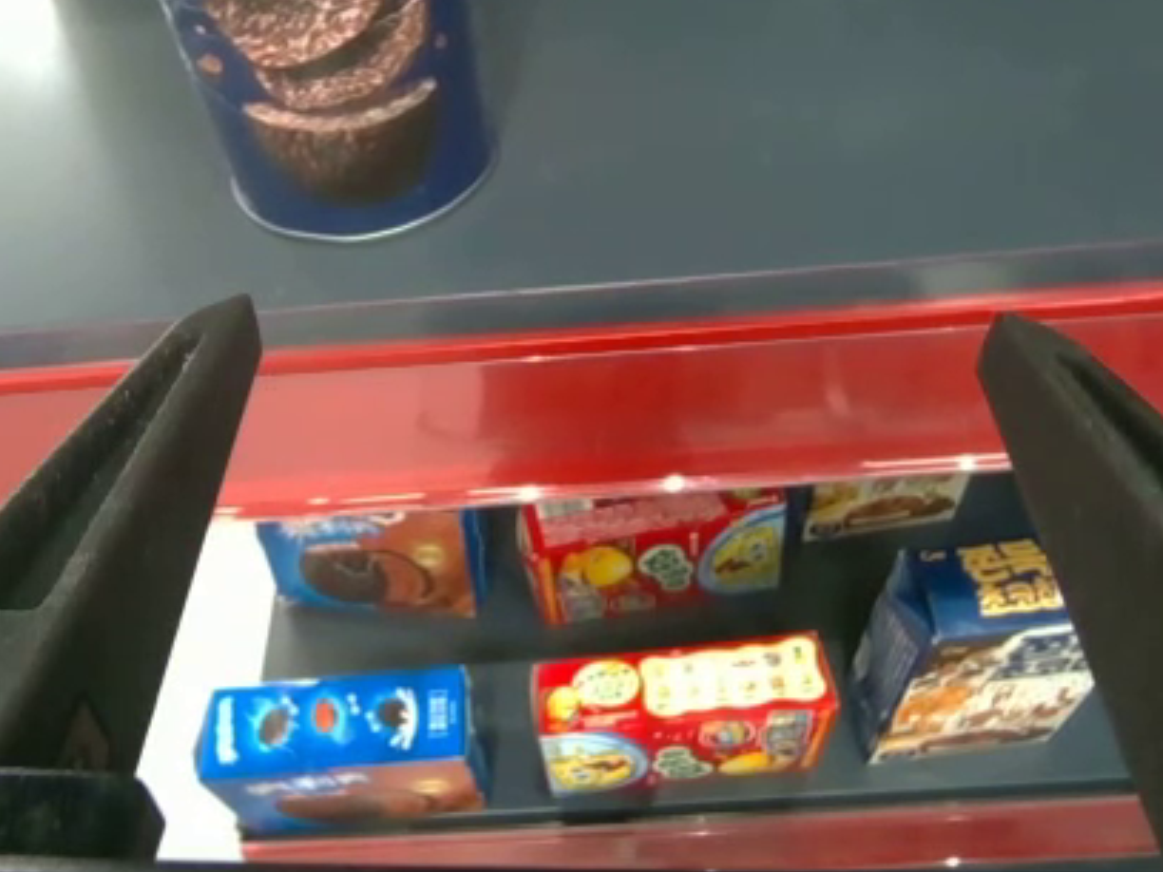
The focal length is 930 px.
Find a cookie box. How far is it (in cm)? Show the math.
Pixel: (662, 716)
Edges: (539, 731), (837, 698)
Span in the image = √((837 − 539)² + (731 − 698)²) = 300 px
Physical span ≈ 14.7 cm
Distance = focal length × physical span ÷ span in the image = 930 × 14.7 ÷ 300 = 45.6 cm
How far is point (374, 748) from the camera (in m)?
0.449
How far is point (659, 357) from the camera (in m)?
0.197
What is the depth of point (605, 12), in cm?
27.3
